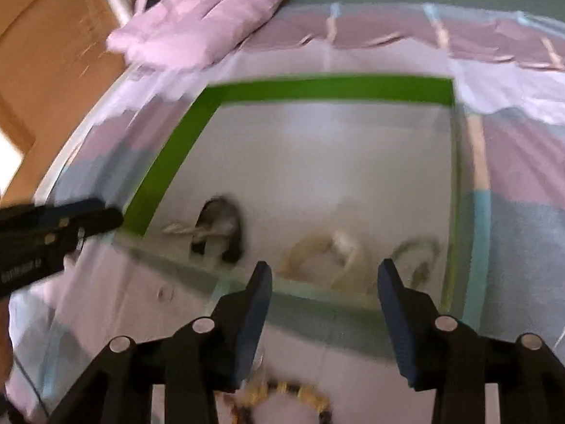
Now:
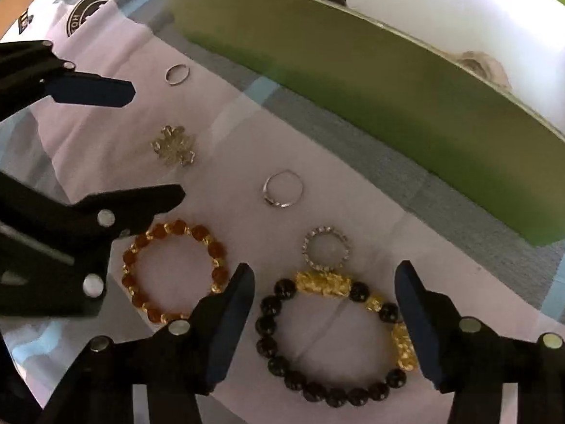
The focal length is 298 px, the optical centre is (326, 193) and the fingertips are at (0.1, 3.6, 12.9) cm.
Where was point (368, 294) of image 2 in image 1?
[299, 390]
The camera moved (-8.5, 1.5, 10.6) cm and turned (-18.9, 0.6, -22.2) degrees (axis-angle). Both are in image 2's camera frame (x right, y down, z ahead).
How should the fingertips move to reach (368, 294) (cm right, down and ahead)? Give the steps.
In image 1: (299, 390)
Lens distortion: too large to triangulate
Estimated depth ~ 12.8 cm
Right of the camera ~ 1.9 cm
Down from the camera ~ 4.6 cm
From the fingertips = (right, down, depth) - fingertips = (1.9, 4.6, 12.8) - (0.1, 3.6, 12.9) = (1.8, 1.0, -0.1) cm
Is that point where the fingertips would close? yes
